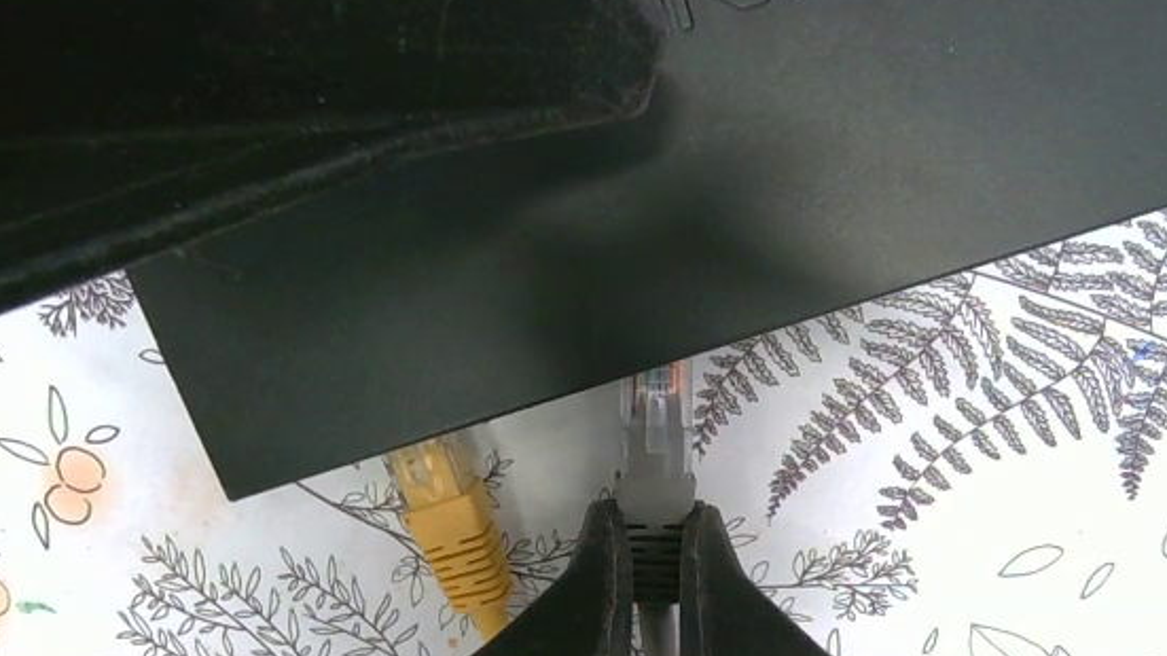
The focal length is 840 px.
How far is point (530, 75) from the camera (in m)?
0.080
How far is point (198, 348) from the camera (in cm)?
12.5
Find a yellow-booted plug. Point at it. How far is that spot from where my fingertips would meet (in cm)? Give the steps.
Where the fingertips would meet: at (662, 527), depth ≈ 14.9 cm
Yellow-booted plug: at (450, 521), depth ≈ 14.3 cm
Forward = object depth - fingertip depth = 14.3 - 14.9 = -0.6 cm
Right of the fingertips ≈ -3.6 cm
Down from the fingertips ≈ -0.2 cm
Total distance = sqrt(forward^2 + right^2 + down^2) = sqrt((-0.6)^2 + (-3.6)^2 + (-0.2)^2) = 3.7 cm
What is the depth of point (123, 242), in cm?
6.5
